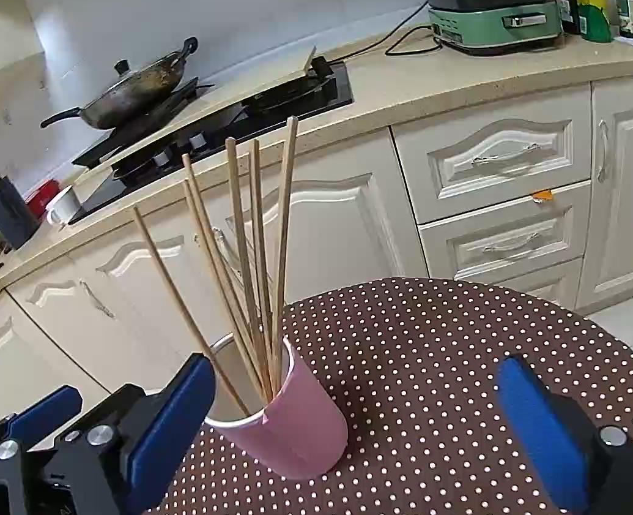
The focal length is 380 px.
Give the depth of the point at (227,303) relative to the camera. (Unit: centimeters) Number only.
25.5

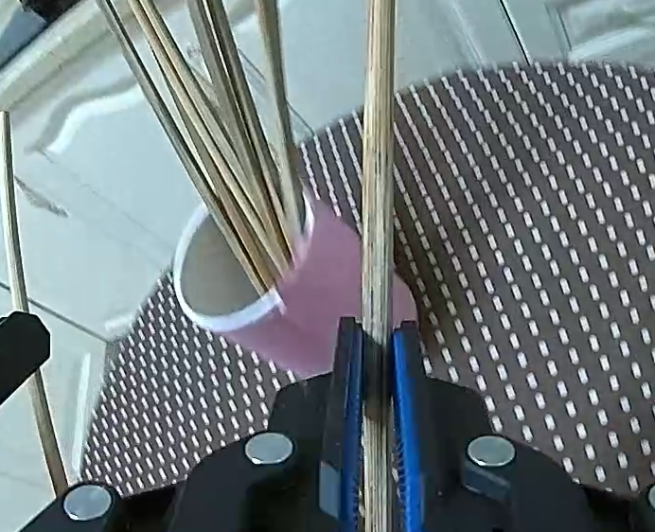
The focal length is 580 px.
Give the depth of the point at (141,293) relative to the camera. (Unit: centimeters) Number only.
123.4

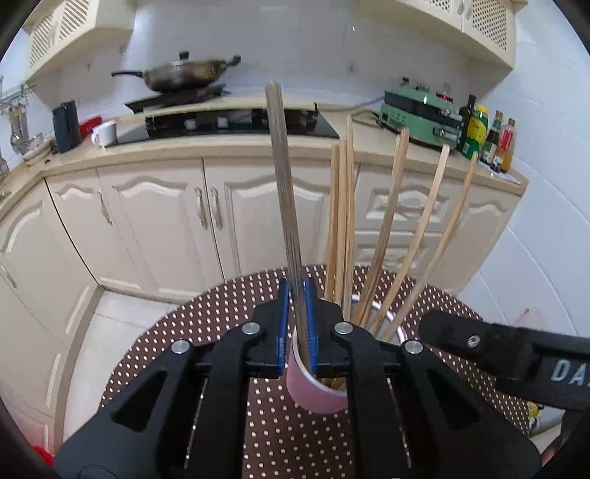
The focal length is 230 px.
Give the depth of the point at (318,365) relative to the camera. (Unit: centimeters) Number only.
6.2

